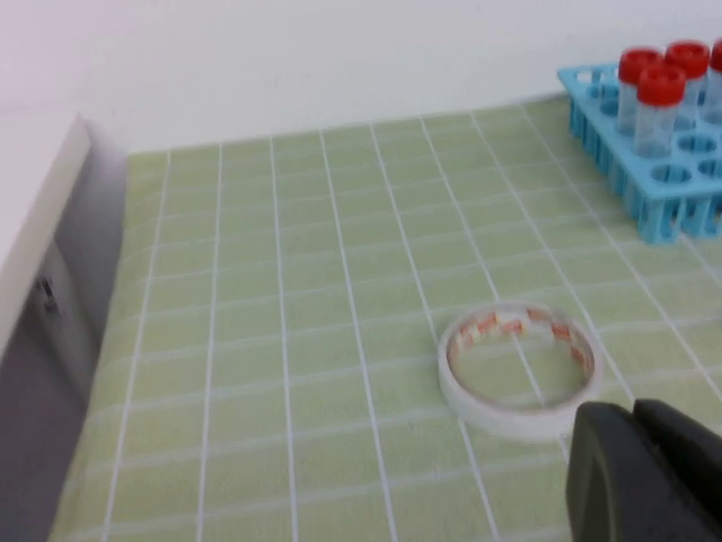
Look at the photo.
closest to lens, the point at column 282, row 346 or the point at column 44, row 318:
point at column 282, row 346
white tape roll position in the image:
column 507, row 413
